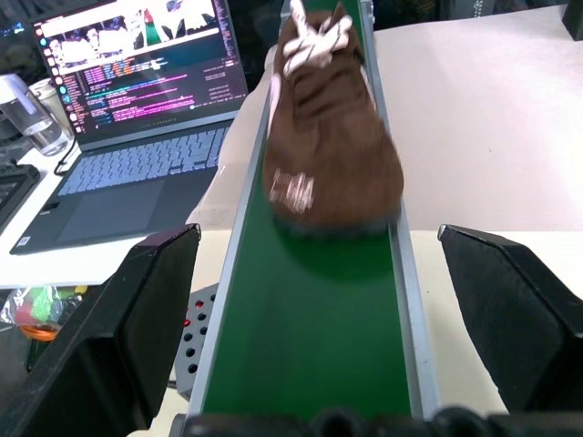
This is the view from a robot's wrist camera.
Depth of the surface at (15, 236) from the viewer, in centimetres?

Roughly 49.2 cm.

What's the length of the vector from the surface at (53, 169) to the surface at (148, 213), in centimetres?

Roughly 28.2 cm.

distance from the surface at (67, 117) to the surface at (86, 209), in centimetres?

Roughly 20.4 cm.

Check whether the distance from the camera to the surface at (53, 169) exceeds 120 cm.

No.

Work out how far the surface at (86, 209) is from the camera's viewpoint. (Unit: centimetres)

Roughly 47.9 cm.

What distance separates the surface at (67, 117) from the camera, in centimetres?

Roughly 57.9 cm.

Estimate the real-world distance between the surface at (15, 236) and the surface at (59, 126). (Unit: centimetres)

Roughly 23.7 cm.

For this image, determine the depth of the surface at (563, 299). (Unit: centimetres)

Roughly 6.5 cm.

